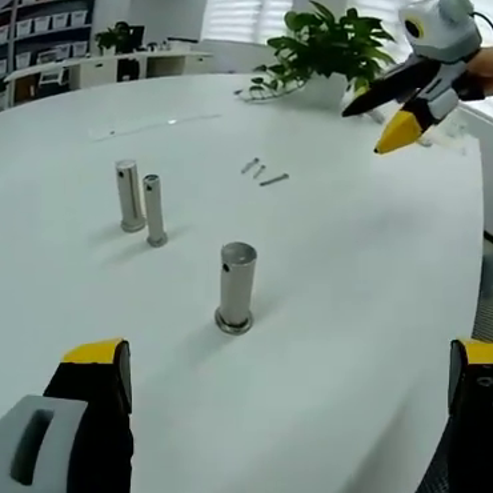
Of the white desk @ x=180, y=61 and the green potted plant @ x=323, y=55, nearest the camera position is the green potted plant.
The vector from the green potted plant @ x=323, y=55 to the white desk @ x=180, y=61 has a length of 102.9 inches.
